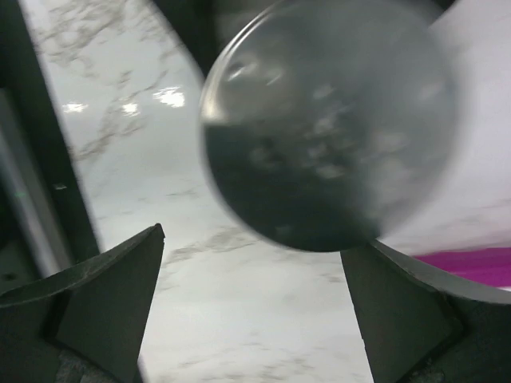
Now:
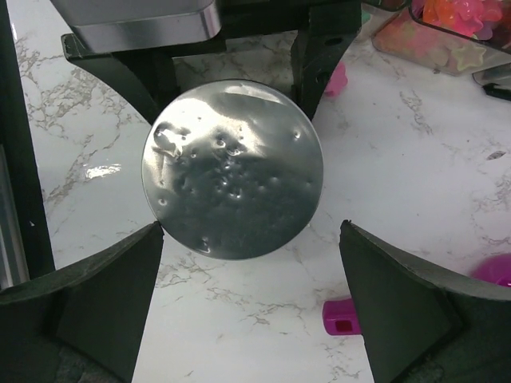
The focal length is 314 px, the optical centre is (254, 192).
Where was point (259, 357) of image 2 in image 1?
[328, 313]
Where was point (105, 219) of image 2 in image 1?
[154, 179]
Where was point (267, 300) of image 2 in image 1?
hidden
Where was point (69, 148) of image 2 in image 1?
[99, 92]
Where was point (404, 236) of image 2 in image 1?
[505, 185]
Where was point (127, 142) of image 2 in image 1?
[176, 80]
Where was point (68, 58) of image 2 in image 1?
out of view
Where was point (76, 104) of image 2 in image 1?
[102, 29]
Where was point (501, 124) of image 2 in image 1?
out of view
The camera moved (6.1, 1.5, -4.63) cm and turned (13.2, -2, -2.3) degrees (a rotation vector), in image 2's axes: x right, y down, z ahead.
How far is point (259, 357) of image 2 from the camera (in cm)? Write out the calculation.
Same point in image 1: (328, 313)
Lens distortion: small
Corrected for the turn = (328, 313) rotated by (-13.2, 2, 2.3) degrees = (343, 411)
Disparity in x = 343 - 259 = 84 px
Pixels from centre = 343 - 254 = 89 px
Depth = (focal length × move right - pixels from centre × move ahead) / disparity = (314 × 6.1 - 89 × (-4.63)) / 84 = (1915.4 - (-412.07)) / 84 = 2327.47 / 84 = 27.7 cm
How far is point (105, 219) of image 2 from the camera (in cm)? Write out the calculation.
Same point in image 1: (154, 179)
Lens distortion: small
Corrected for the turn = (154, 179) rotated by (-13.2, 2, 2.3) degrees = (164, 248)
Disparity in x = 164 - 105 = 59 px
Pixels from centre = 164 - 254 = -90 px
Depth = (focal length × move right - pixels from centre × move ahead) / disparity = (314 × 6.1 - (-90) × (-4.63)) / 59 = (1915.4 - 416.7) / 59 = 1498.7 / 59 = 25.4 cm
